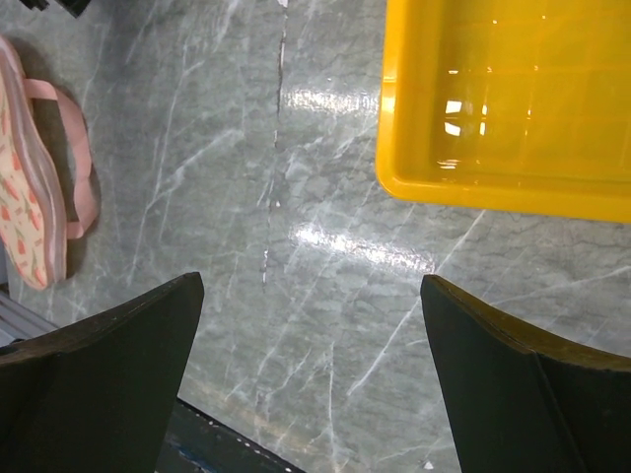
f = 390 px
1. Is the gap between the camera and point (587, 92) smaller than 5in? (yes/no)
no
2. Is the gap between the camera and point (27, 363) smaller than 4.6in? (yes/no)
yes
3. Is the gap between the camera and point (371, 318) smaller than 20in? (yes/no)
yes
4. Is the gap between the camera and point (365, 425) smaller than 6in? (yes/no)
no
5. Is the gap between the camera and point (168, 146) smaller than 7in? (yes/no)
no
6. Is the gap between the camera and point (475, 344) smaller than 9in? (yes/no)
yes
